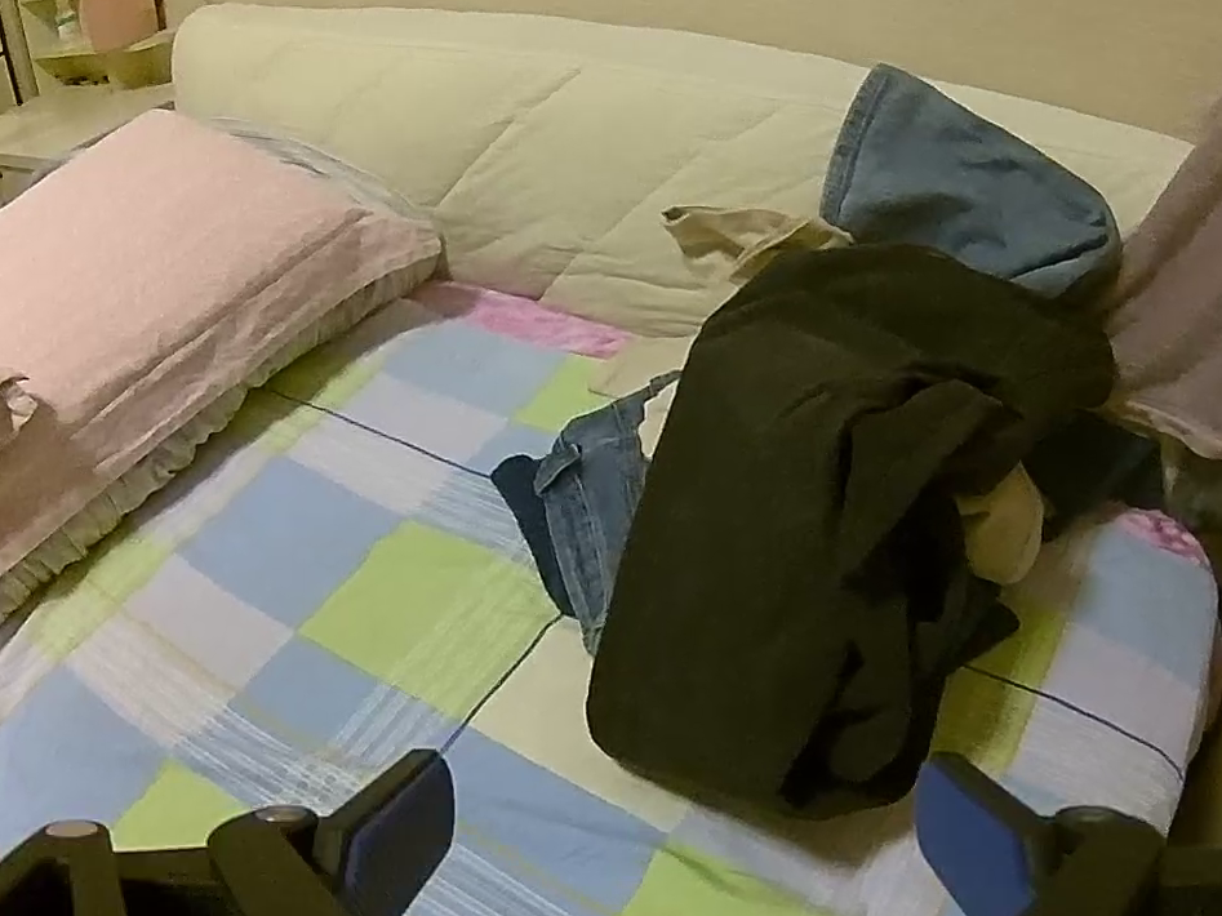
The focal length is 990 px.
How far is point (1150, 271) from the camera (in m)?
0.650
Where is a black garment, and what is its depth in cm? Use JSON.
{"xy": [801, 603], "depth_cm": 49.2}
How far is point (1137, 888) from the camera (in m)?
0.083
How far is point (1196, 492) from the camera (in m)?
0.730
